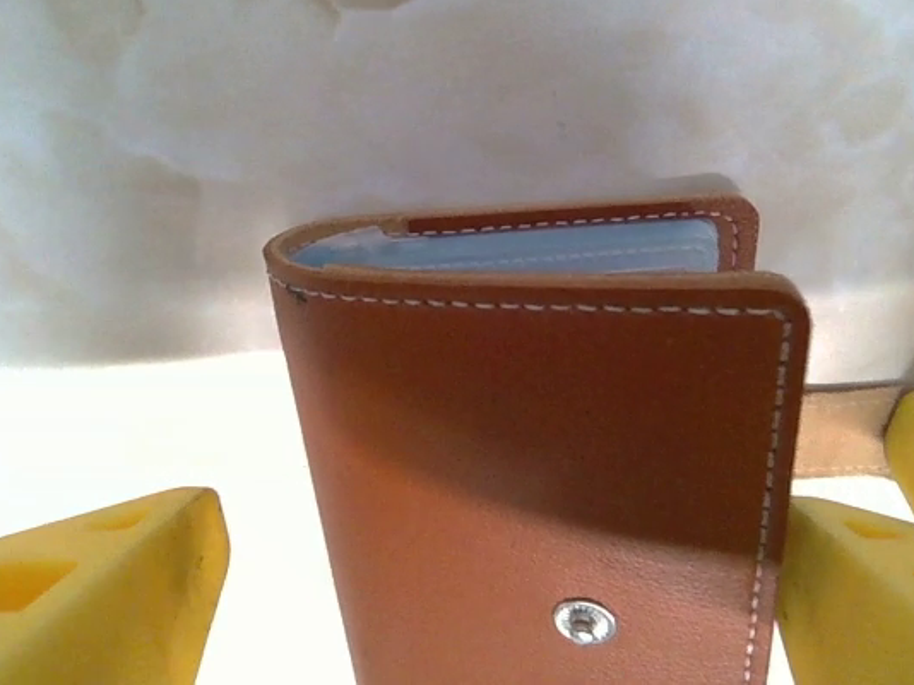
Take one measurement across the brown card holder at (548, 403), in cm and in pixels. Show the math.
Real size ≈ 6.3 cm
Edge pixels: (310, 466), (797, 435)
Size in the image = √((797 - 310)² + (466 - 435)²) = 488 px
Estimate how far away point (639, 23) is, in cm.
10.2
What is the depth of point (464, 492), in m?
0.09
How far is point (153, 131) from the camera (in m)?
0.10
